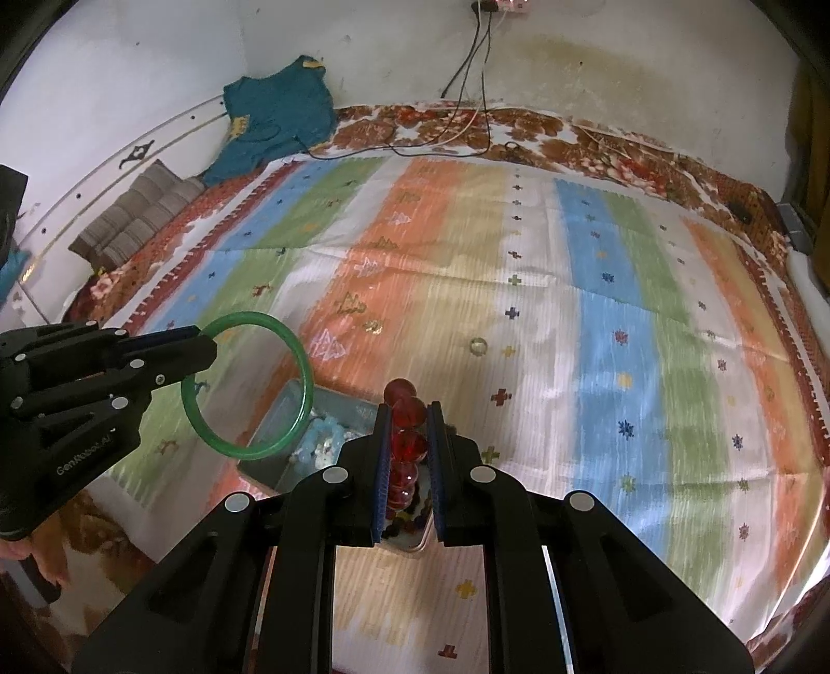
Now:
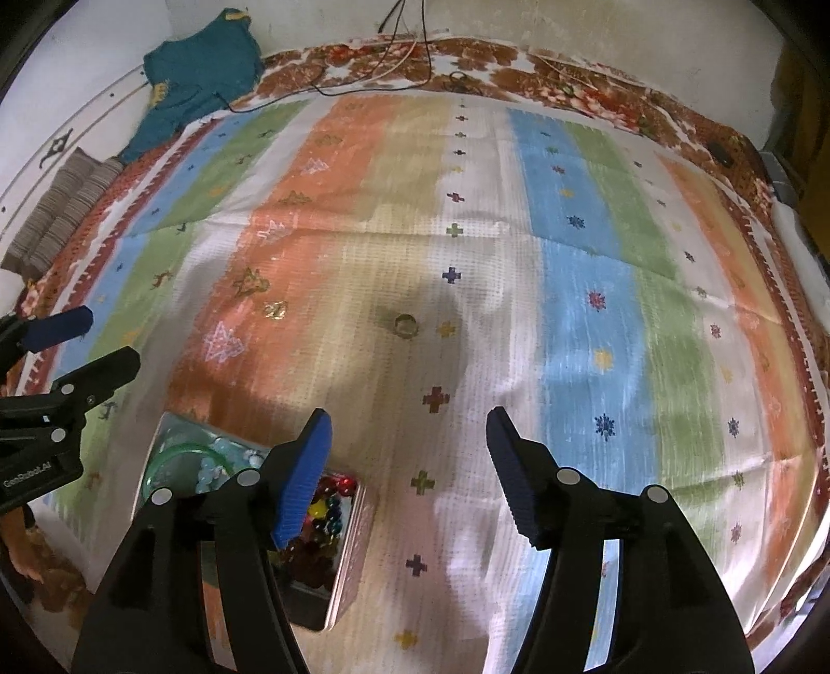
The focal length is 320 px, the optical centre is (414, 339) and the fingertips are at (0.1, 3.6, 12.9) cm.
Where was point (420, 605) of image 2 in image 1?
[481, 556]
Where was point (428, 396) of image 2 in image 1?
[495, 395]
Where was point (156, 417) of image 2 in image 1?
[257, 397]
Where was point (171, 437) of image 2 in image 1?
[273, 414]
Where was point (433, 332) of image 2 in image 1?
[499, 352]
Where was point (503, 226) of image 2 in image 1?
[551, 278]
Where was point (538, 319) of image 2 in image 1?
[575, 348]
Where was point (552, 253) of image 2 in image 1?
[587, 301]
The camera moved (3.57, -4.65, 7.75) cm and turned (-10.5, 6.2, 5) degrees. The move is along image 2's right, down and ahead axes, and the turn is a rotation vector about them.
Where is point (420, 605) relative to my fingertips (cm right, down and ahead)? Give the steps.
Same point in image 1: (481, 556)
Lens distortion: too large to triangulate
Depth ≈ 14.9 cm
Right of the camera ≈ 0.4 cm
Down from the camera ≈ 16.8 cm
From the fingertips = (right, down, depth) - fingertips = (0.4, 16.8, 14.9) - (0.1, 3.6, 12.9) = (0.3, 13.2, 2.0) cm
Would closing now pinch that exact spot? no
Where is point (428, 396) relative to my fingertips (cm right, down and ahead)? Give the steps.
Same point in image 1: (495, 395)
Lens distortion: small
Corrected for the turn = (495, 395) rotated by (10.5, -6.2, -5) degrees = (460, 330)
Shift in y = 330 - 396 = -66 px
Pixels from centre = 330 - 339 = -9 px
Depth = (focal length · move down - pixels from centre · move ahead) / shift = (320 · (-4.65) - (-9) · 7.75) / (-66) = (-1488 - (-69.75)) / (-66) = -1418.25 / (-66) = 21.5 cm
Right of the camera = (x - centre x) · depth / focal length = (428 - 414) · 21.5 / 320 = 0.9 cm
Down from the camera = (y - centre y) · depth / focal length = (396 - 339) · 21.5 / 320 = 3.8 cm
From the fingertips = (right, down, depth) - fingertips = (0.9, 3.8, 21.5) - (0.1, 3.6, 12.9) = (0.8, 0.2, 8.6) cm
Would closing now pinch that exact spot? no
